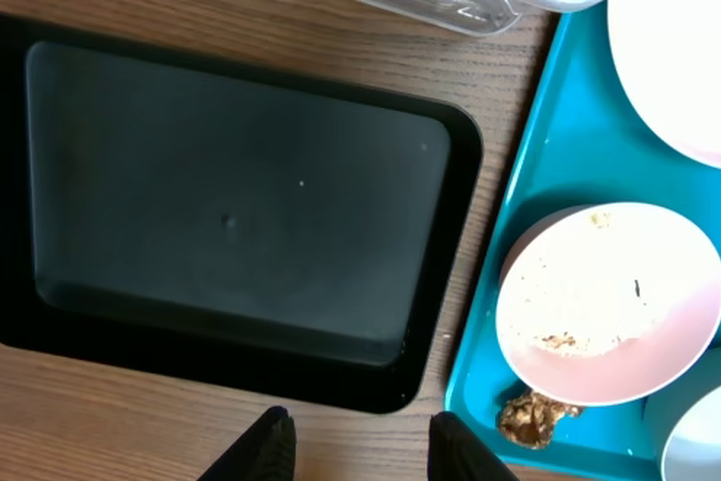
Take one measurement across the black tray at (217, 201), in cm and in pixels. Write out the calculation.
Real size: about 18.7 cm
Edge pixels: (159, 372), (222, 61)
Apparent size = sqrt((222 - 159)^2 + (372 - 61)^2) = 317 px
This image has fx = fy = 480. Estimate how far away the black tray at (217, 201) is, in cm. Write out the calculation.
Distance = focal length * real size / apparent size = 480 * 18.7 / 317 = 28.3 cm
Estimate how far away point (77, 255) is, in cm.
30.5
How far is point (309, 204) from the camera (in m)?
0.288
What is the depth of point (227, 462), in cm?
6.9
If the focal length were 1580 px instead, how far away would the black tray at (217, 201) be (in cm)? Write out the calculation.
Distance = focal length * real size / apparent size = 1580 * 18.7 / 317 = 93.2 cm
